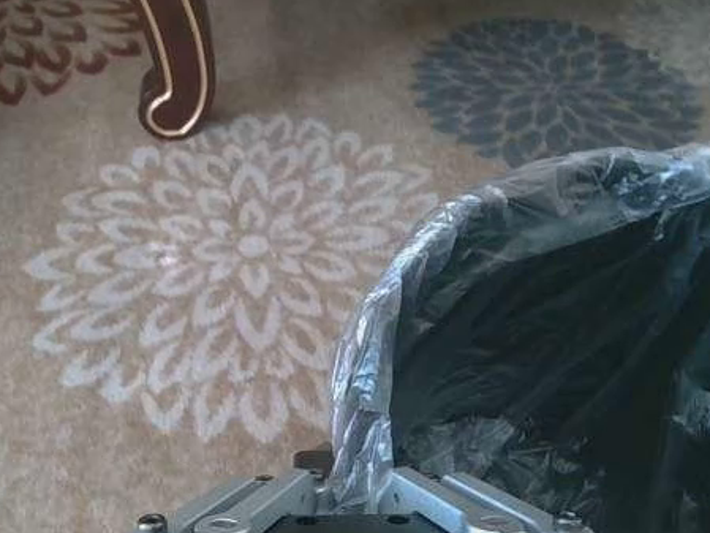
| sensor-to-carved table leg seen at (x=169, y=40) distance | 67.1 cm |
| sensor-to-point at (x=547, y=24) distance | 98.8 cm |
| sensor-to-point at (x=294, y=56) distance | 89.4 cm |
